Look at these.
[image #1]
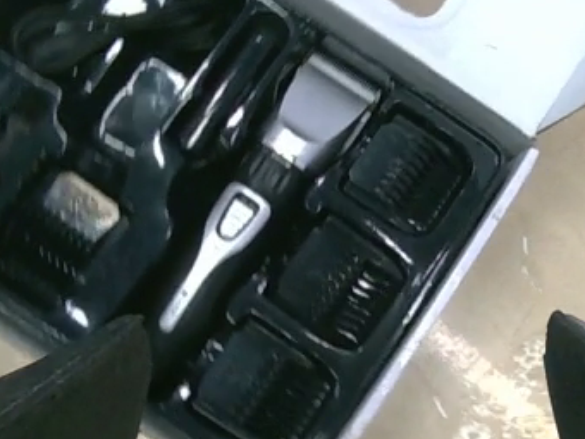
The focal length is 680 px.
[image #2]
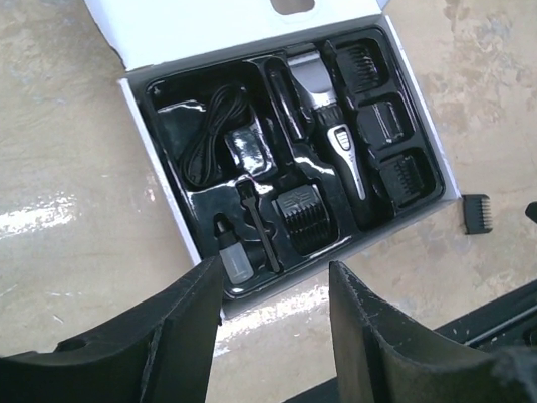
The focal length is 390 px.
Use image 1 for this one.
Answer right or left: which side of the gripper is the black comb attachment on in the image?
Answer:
Right
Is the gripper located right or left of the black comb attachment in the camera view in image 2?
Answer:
Left
